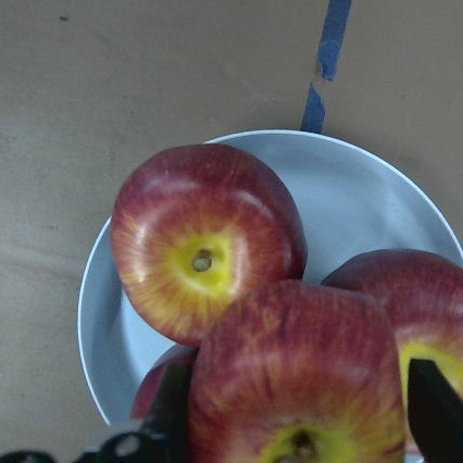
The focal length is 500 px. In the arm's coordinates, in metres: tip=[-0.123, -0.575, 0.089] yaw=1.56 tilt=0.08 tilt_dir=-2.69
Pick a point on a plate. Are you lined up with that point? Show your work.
Plate: at (360, 207)
Where the gripper would land: (299, 385)
Error right in the image: about 0.032 m
Error up in the image: about 0.053 m
Image right, in the arm's axes = (cos(yaw), sin(yaw)) = (cos(1.56), sin(1.56)) = (0.011, 1.000)
Image up, in the arm's axes = (-sin(yaw), cos(yaw)) = (-1.000, 0.011)
Move = error right * image right + error up * image up = 0.032 * (0.011, 1.000) + 0.053 * (-1.000, 0.011) = (-0.053, 0.033) m
Target = tip + move = (-0.123, -0.575) + (-0.053, 0.033) = (-0.176, -0.542) m
Length of the move = sqrt((-0.053)^2 + 0.033^2) = 0.062 m
Lined up (within 0.02 m)? 0.062 >= 0.02, so no
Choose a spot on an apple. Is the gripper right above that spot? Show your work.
Apple: at (208, 228)
Where the gripper would land: (299, 385)
Error right in the image: about -0.031 m
Error up in the image: about 0.050 m
Image right, in the arm's axes = (cos(yaw), sin(yaw)) = (cos(1.56), sin(1.56)) = (0.011, 1.000)
Image up, in the arm's axes = (-sin(yaw), cos(yaw)) = (-1.000, 0.011)
Move = error right * image right + error up * image up = -0.031 * (0.011, 1.000) + 0.050 * (-1.000, 0.011) = (-0.050, -0.030) m
Target = tip + move = (-0.123, -0.575) + (-0.050, -0.030) = (-0.173, -0.605) m
Length of the move = sqrt((-0.050)^2 + (-0.030)^2) = 0.058 m
Lined up (within 0.02 m)? 0.058 >= 0.02, so no
